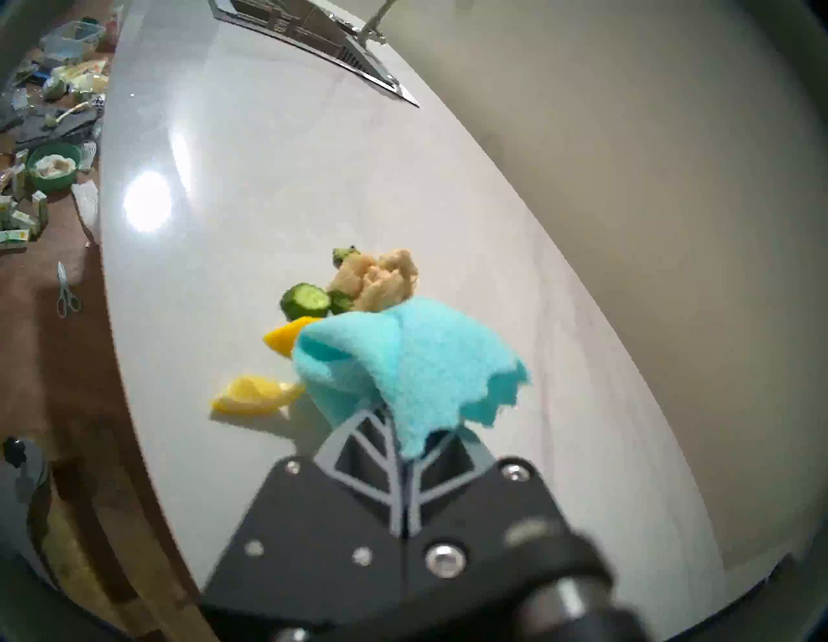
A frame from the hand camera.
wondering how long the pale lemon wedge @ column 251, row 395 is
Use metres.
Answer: 0.034 m
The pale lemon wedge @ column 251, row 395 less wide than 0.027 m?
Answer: yes
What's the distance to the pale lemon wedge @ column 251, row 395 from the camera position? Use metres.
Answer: 0.129 m
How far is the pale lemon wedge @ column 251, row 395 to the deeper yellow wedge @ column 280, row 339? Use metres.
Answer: 0.036 m
